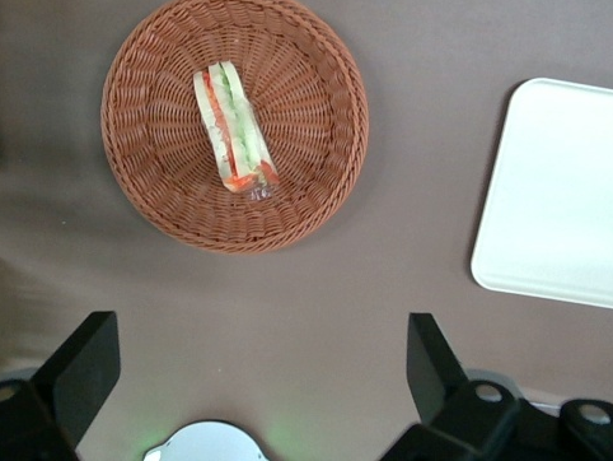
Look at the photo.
(1) Planning a pinch grasp on the sandwich: how wide is it in m? Number only.
Solution: 0.050
(2) please estimate depth for the sandwich
Report lengths in m. Number only.
Solution: 0.508
(3) From this vantage point, how far off is the round reddish-brown basket in m? Number only.
Solution: 0.579
(4) Estimate the real-world distance between the cream tray located at (606,195) and the round reddish-brown basket located at (148,168). Report lengths in m. Number only.
Solution: 0.552
(5) Length of the sandwich (longest side) in m? Number only.
Solution: 0.156
